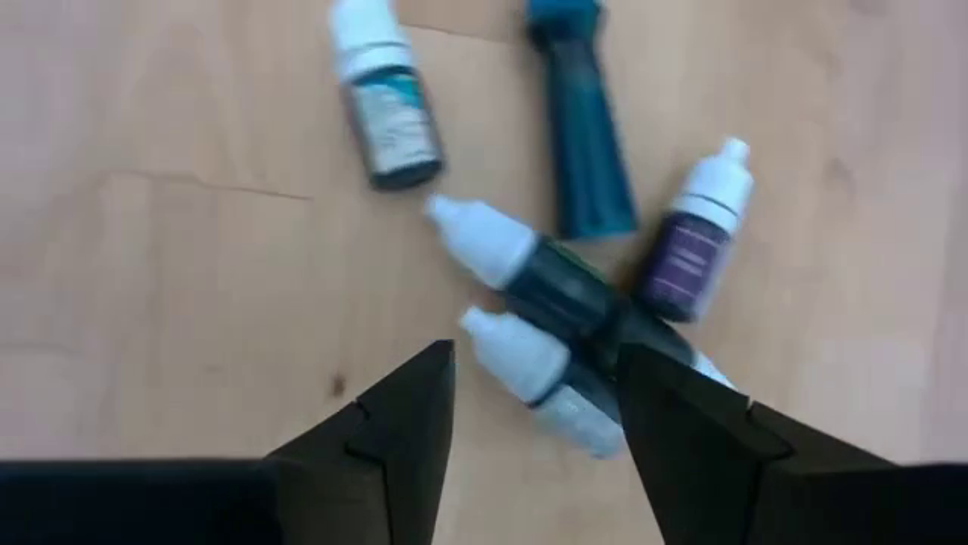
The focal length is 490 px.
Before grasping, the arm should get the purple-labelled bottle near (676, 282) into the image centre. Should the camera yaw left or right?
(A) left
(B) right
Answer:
(B)
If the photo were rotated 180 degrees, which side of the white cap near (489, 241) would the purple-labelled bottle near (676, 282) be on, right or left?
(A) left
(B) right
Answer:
(A)
